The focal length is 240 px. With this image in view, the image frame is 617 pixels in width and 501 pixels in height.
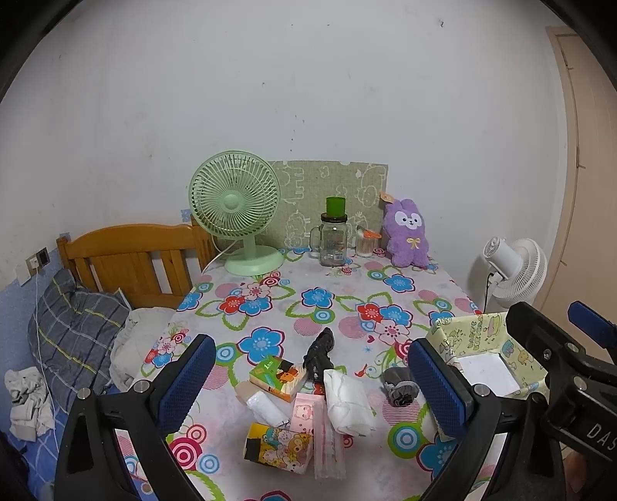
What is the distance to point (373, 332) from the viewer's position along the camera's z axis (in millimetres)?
427

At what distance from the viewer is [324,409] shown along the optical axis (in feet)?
0.906

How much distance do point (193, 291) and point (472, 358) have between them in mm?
631

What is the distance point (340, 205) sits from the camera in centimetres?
60.8

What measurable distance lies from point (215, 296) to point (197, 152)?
1.531 feet

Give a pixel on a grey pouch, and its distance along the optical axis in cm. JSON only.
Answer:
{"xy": [399, 387], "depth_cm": 27.4}

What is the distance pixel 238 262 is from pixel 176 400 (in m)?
0.606

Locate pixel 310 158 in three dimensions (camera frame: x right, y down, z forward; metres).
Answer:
(-0.003, -0.336, 0.665)

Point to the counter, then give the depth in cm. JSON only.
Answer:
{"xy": [339, 304], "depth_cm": 51.2}

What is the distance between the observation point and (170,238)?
719 millimetres

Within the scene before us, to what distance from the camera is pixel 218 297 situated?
53.1 cm

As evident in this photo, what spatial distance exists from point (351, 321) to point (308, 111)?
59.6 cm

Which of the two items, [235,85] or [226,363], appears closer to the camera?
[226,363]

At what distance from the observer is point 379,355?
0.374 m

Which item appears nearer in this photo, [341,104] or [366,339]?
[366,339]

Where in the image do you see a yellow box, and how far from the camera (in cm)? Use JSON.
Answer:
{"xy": [478, 339], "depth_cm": 31.1}

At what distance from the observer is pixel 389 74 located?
0.529m

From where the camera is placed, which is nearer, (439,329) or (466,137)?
(439,329)

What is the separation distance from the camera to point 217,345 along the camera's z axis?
0.394 metres

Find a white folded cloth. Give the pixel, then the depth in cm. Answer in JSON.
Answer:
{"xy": [347, 401], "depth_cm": 24.5}

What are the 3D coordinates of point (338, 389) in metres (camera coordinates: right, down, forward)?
(0.033, 0.145, 0.261)
